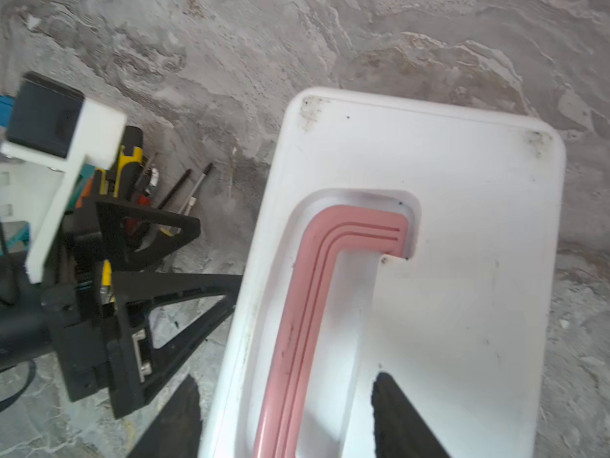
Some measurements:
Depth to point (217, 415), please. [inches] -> roughly 6.2 inches
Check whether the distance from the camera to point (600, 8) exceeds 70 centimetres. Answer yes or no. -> no
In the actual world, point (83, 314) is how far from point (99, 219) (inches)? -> roughly 3.9 inches
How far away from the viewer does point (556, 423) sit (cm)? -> roughly 25.7 centimetres
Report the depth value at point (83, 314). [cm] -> roughly 15.1 centimetres
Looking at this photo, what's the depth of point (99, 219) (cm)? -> roughly 22.8 centimetres
